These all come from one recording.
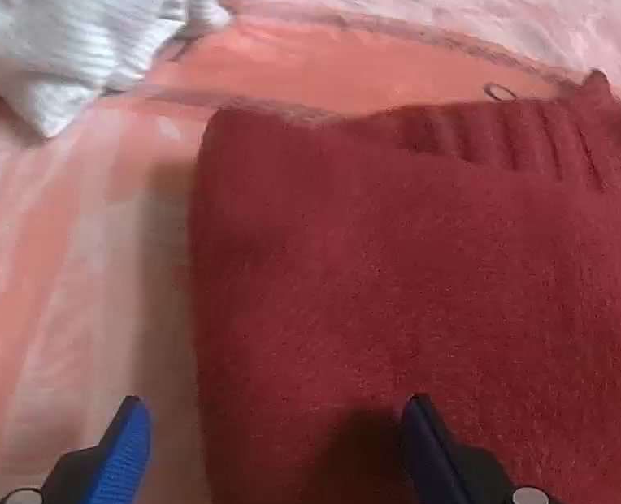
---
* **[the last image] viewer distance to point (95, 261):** 19.1 cm.
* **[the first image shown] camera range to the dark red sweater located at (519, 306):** 15.2 cm.
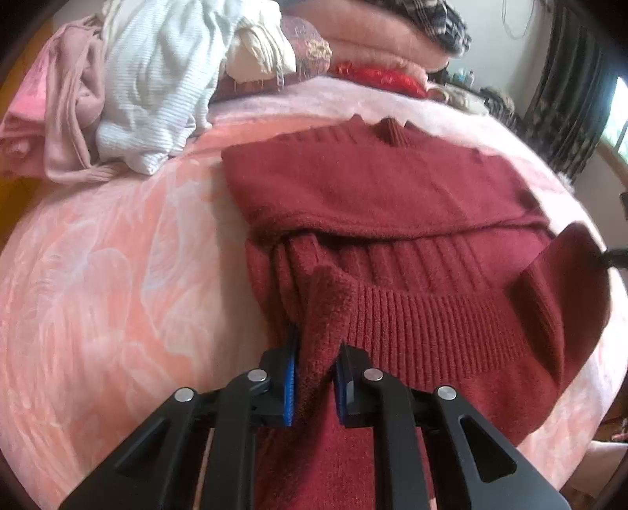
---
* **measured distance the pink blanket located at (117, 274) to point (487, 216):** 39.8 cm.
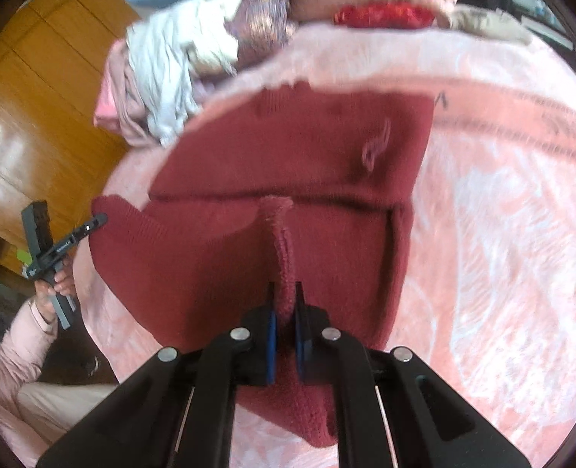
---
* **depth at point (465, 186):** 17.6 cm.
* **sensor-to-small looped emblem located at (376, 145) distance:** 21.3 cm.
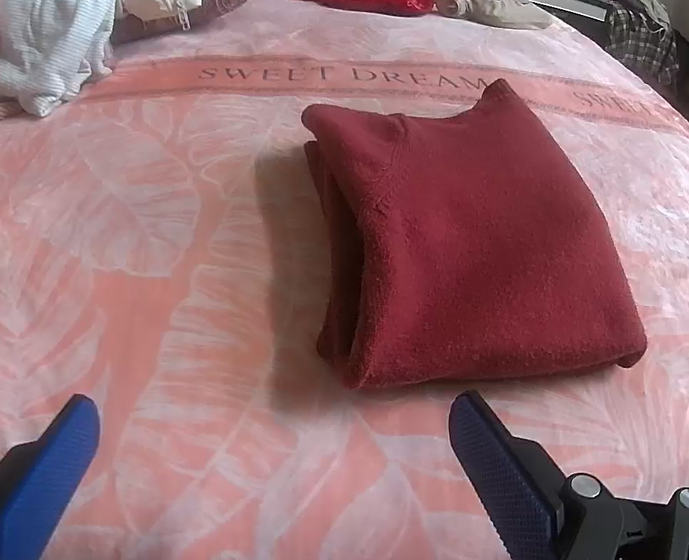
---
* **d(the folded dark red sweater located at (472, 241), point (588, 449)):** 16.4 cm.
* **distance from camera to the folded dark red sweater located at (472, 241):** 29.2 cm.
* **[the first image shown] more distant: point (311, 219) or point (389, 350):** Point (311, 219).
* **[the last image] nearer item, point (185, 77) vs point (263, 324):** Point (263, 324).
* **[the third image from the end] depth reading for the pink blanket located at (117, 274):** 17.2 cm.
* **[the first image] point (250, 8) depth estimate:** 31.8 cm.
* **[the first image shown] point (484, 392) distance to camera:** 13.6 cm.
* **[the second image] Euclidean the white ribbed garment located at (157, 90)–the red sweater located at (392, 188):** 33.7 cm.
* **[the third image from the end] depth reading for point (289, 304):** 14.6 cm.
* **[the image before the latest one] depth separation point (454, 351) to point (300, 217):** 11.3 cm.
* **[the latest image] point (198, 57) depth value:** 58.9 cm.
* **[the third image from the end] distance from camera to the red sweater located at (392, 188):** 21.9 cm.
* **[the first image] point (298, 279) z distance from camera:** 15.2 cm.
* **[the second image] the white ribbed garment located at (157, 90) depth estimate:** 21.2 cm.
